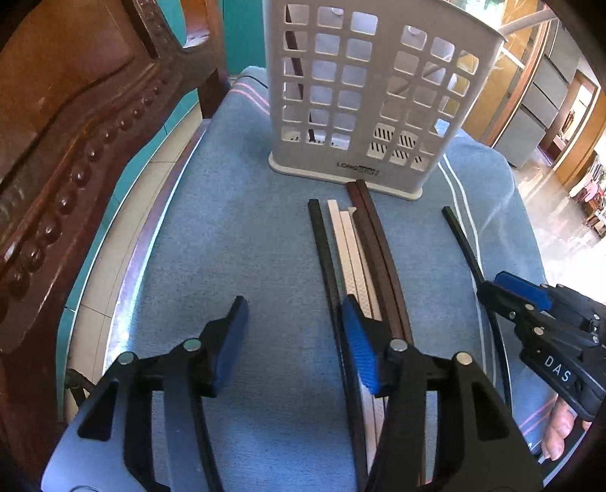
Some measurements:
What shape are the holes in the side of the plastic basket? Most of the holes are roughly square with rounded corners.
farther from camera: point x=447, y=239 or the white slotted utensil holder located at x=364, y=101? point x=447, y=239
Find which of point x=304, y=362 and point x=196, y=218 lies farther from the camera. point x=196, y=218
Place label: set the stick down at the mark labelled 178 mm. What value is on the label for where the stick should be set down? The label gives 178 mm.
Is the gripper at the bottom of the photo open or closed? The gripper is open, with a gap between its two jaws.
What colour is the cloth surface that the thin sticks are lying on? Blue
